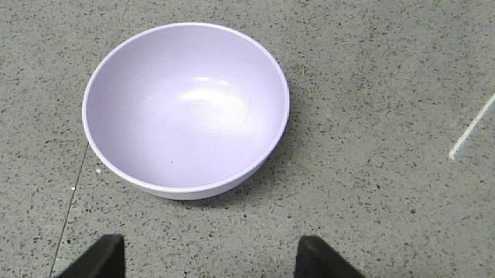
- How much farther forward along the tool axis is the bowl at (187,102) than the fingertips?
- 23.1 centimeters
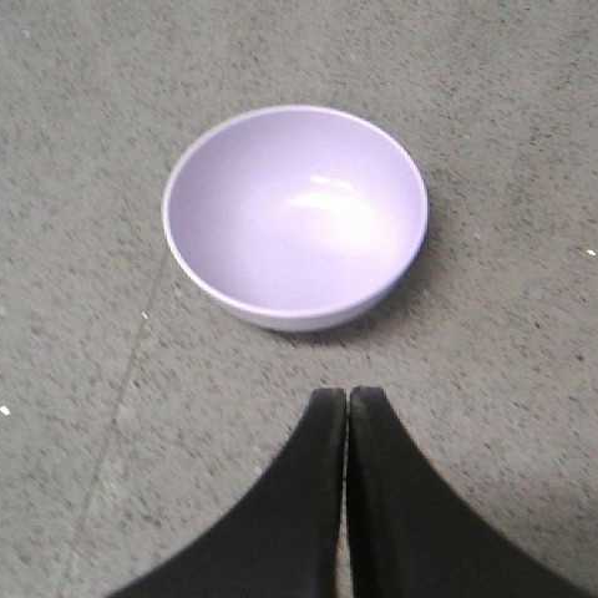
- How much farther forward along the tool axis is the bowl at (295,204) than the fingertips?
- 26.0 centimeters
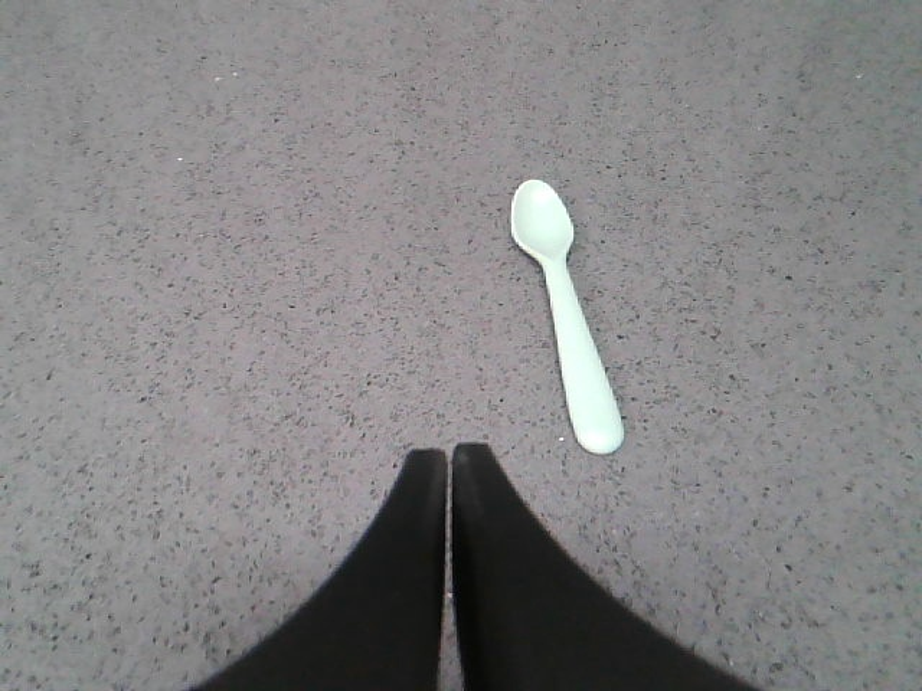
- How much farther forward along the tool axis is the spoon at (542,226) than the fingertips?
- 27.5 centimeters
